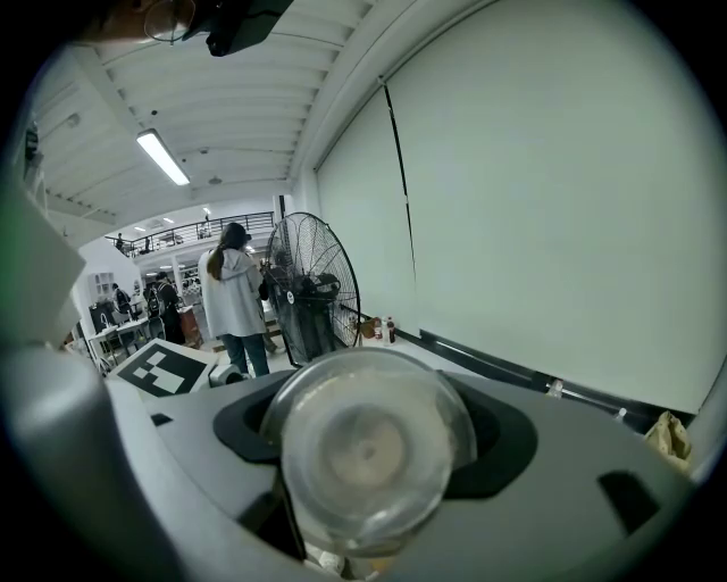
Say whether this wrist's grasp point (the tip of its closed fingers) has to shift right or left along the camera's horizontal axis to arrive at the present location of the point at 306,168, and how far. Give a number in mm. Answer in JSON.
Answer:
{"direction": "left", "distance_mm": 943}

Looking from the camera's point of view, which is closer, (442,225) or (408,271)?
(442,225)

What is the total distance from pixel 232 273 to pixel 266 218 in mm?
5707

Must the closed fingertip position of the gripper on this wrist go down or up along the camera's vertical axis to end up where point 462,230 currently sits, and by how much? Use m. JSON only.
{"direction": "up", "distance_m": 0.352}

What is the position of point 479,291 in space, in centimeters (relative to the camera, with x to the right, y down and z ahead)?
(54.5, 0.6, 76.3)

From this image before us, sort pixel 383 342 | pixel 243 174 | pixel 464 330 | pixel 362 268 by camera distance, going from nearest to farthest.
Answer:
pixel 464 330 → pixel 383 342 → pixel 362 268 → pixel 243 174

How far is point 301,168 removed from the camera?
2.209 m

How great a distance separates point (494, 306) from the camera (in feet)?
2.319

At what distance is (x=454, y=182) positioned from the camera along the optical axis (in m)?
0.726

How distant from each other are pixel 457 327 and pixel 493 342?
22.2 centimetres

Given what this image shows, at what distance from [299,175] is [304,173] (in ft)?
0.787

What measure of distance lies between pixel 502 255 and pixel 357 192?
1.335 m

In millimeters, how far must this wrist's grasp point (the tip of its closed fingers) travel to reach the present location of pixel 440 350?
1287

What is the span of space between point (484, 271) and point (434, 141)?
2.441 feet

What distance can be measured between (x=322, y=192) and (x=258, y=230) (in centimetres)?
471.5

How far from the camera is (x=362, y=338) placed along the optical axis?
164.1 cm

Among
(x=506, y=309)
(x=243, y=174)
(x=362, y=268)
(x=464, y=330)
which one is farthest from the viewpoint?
(x=243, y=174)

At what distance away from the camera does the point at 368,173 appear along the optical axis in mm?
1274

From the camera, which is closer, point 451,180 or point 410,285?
point 451,180

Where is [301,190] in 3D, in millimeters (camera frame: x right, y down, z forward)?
(-1059, -1573, 2386)

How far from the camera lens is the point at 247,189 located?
2.580m

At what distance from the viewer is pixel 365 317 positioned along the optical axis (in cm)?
186.0

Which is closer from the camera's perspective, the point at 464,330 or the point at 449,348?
the point at 464,330

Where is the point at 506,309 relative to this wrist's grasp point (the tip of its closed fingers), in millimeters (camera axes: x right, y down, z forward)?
(631, 35, 555)

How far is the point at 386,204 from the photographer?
1194 millimetres

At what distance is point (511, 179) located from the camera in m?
0.506

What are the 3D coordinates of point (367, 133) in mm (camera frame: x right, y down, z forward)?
(-13, -1309, 1144)
